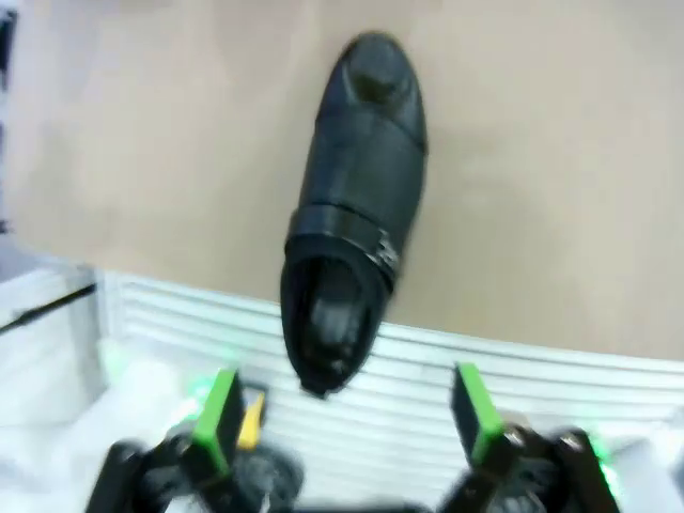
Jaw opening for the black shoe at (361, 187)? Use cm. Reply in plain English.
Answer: My estimate is 7.9 cm.
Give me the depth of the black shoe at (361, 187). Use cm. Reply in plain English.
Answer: Approximately 25.5 cm.
